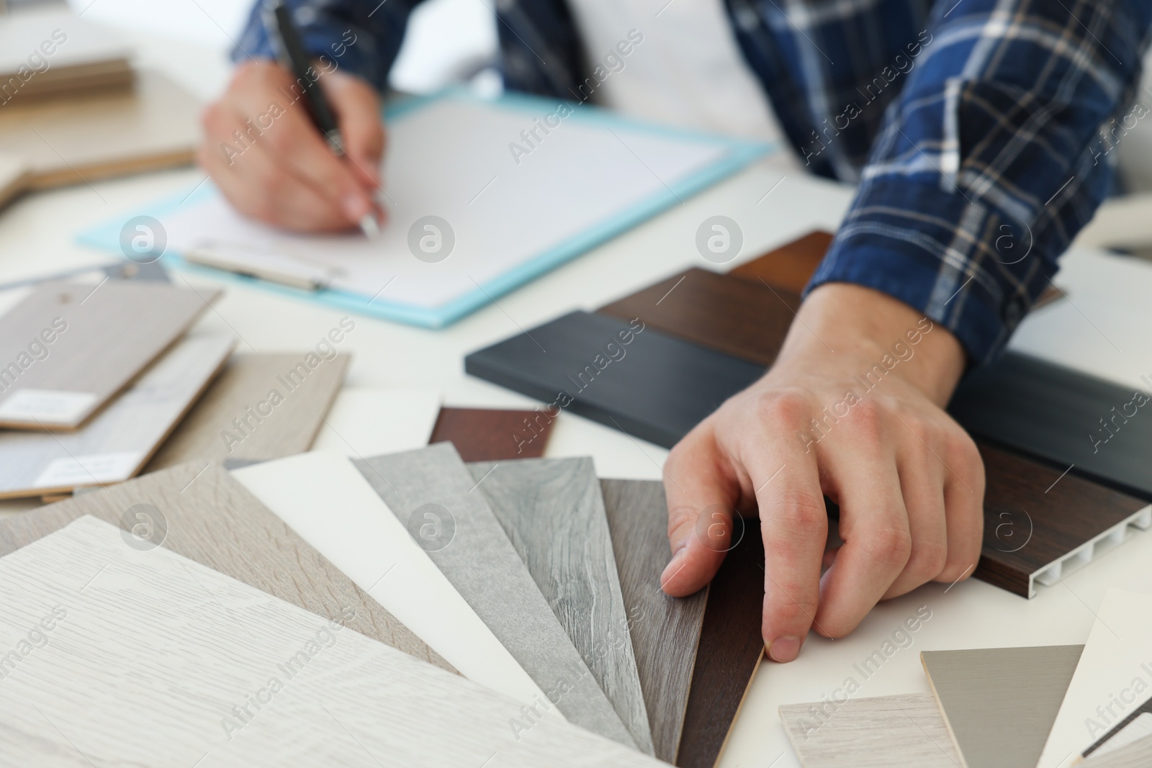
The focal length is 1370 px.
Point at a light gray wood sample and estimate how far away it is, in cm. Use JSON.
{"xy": [491, 576], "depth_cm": 46.4}
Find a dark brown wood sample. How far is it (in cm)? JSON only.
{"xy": [716, 313], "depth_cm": 62.3}
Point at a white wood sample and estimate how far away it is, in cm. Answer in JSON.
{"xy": [384, 562], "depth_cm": 47.0}
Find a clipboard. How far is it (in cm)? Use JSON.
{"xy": [470, 188], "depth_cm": 75.1}
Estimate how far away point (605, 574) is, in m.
0.47
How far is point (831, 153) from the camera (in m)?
0.84
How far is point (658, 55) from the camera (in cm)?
86.6
